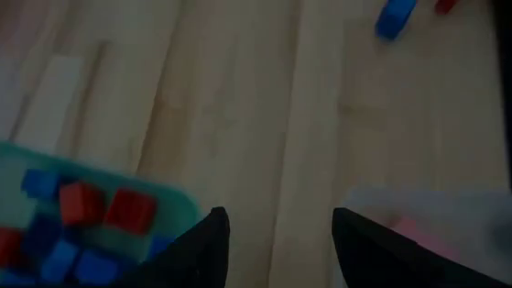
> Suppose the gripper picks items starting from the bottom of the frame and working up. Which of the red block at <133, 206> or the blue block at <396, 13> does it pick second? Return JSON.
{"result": "the blue block"}
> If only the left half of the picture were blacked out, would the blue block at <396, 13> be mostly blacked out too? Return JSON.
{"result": "no"}
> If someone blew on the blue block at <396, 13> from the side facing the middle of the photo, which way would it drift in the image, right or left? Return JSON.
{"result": "right"}
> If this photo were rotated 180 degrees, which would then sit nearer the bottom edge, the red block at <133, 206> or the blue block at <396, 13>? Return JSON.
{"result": "the blue block"}
